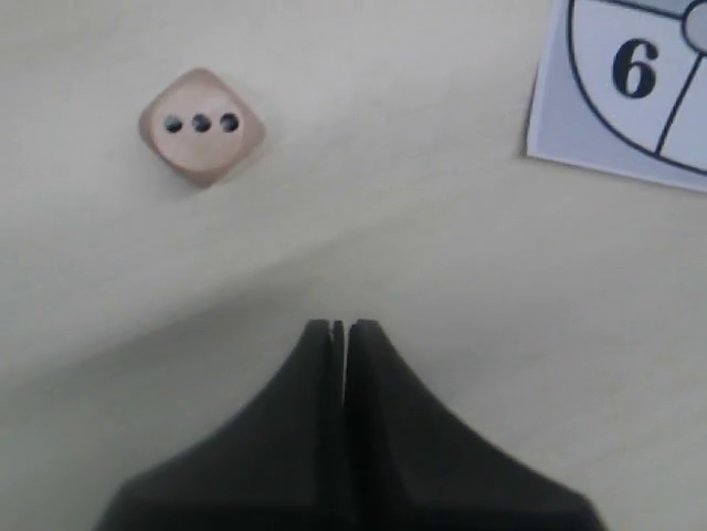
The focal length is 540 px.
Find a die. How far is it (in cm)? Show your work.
Position in the image: (200, 126)
Edges: (163, 90), (236, 164)
Span in pixels = √((236 − 163)² + (164 − 90)²) = 104 px
Real span ≈ 3.0 cm
Depth = focal length × real span / span in pixels = 540 × 3.0 / 104 = 15.6 cm
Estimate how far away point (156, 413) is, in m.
0.198
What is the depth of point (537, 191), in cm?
20.9
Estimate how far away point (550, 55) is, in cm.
20.3
